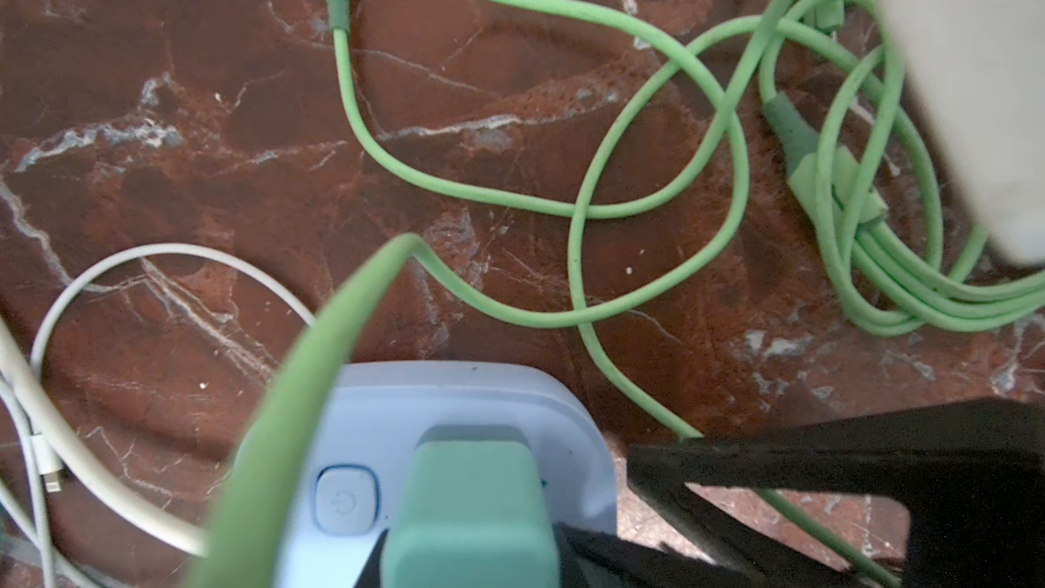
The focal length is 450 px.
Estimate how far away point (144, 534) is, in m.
0.152
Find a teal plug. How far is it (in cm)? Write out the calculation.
Pixel: (472, 555)
Endpoints: (380, 565), (558, 565)
Apparent size = 558 - 380 = 178 px
True size ~ 2.6 cm
Distance = focal length * true size / apparent size = 450 * 2.6 / 178 = 6.6 cm
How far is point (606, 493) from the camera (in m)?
0.112
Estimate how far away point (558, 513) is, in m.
0.112
